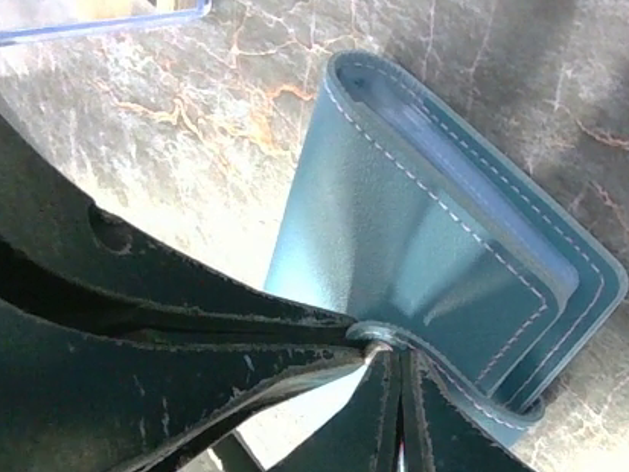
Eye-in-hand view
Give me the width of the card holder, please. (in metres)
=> 0.051 metres.
